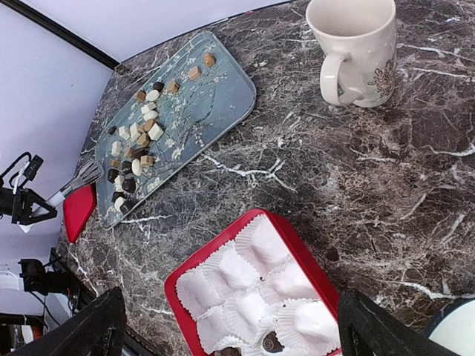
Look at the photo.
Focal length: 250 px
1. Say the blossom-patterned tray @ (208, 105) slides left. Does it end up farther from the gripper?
yes
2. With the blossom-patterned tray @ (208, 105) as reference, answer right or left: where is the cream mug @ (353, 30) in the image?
right
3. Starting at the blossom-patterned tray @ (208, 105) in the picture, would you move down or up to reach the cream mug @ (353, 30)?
up
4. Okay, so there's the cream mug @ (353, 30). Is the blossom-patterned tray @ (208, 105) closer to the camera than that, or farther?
farther
